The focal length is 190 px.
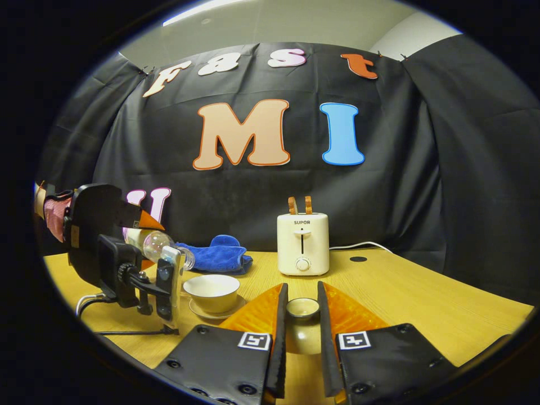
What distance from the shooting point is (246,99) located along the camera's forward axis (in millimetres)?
682

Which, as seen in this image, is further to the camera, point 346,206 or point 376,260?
point 346,206

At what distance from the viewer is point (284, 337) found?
2.60 inches

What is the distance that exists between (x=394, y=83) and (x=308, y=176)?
2.625 ft

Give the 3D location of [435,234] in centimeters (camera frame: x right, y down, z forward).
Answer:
(70.6, 15.7, 52.2)

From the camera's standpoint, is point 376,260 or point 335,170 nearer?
point 376,260

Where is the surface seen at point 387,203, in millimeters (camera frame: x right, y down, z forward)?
(478, 4, 618)

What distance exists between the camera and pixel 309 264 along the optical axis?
0.415 meters

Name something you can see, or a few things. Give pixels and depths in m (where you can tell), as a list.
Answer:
- blue cloth (220,252): 0.519 m
- small white lid (302,308): 0.107 m
- teacup (213,292): 0.262 m
- bottle (155,243)
- cream toaster (302,242): 0.423 m
- thin cable (113,332)

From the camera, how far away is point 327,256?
423 mm

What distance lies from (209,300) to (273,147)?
625 millimetres

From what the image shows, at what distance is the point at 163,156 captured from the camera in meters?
0.766

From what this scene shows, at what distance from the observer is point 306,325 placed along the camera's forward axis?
0.294 ft

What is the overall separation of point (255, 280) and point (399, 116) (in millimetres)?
943

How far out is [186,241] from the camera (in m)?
0.793

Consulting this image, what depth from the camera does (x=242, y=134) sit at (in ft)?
2.219

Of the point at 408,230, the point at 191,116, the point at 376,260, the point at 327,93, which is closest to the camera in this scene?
the point at 376,260

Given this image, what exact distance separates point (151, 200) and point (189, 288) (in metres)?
0.765
